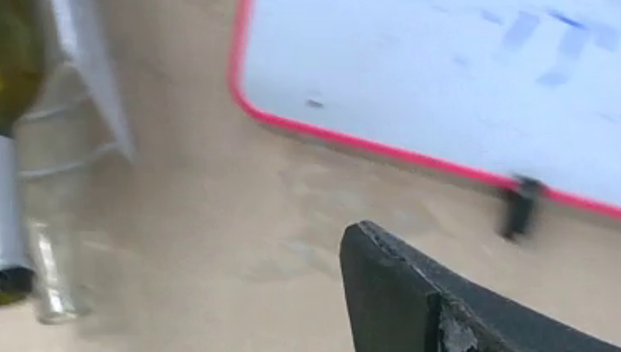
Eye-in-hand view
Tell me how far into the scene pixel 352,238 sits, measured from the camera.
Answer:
~14.9 cm
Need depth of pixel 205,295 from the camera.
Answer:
~42.5 cm
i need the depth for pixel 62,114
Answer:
~45.4 cm
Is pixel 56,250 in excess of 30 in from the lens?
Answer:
no
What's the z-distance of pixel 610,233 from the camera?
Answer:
~45.3 cm
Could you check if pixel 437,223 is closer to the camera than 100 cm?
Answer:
yes
